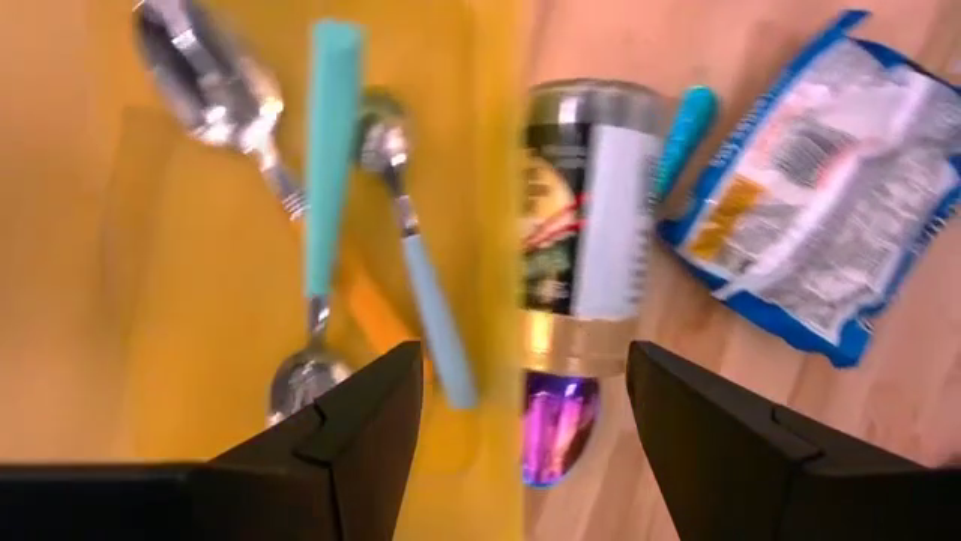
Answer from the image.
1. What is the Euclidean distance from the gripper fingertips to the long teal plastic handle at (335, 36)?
5.9 in
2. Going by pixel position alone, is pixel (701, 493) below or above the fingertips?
below
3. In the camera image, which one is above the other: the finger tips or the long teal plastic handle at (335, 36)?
the long teal plastic handle at (335, 36)
